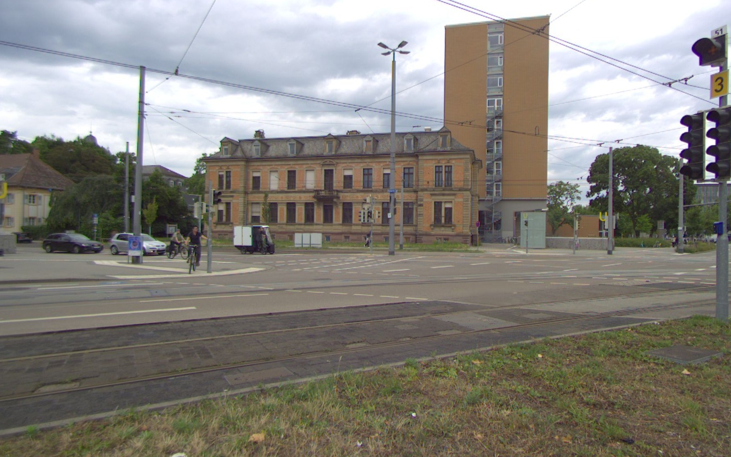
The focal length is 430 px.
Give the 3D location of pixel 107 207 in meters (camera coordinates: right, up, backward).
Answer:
(-34.91, 2.77, -59.38)

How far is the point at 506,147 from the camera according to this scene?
75243mm

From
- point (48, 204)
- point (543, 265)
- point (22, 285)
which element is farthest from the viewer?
point (48, 204)

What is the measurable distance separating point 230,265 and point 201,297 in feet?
30.9

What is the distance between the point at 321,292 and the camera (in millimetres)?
10524

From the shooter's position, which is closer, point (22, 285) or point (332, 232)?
point (22, 285)

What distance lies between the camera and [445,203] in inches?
2005

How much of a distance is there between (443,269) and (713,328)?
1133 centimetres

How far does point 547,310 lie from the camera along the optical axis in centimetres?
833

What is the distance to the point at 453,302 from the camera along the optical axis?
928 centimetres

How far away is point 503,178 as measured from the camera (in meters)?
75.4

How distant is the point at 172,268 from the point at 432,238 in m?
34.9

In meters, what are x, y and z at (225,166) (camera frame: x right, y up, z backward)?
(-19.02, 8.01, -58.88)

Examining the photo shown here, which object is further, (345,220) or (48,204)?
(48,204)

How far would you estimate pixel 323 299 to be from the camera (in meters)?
9.32

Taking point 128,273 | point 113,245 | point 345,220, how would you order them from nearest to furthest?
point 128,273, point 113,245, point 345,220

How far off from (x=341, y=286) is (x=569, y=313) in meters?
5.98

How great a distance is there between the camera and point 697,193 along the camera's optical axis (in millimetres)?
56023

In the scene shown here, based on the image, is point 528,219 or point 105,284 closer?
point 105,284

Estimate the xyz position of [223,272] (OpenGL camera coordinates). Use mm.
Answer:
(-5284, -1574, -16177)

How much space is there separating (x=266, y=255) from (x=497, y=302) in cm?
1961

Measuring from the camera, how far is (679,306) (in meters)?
8.92

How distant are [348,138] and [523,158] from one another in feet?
113
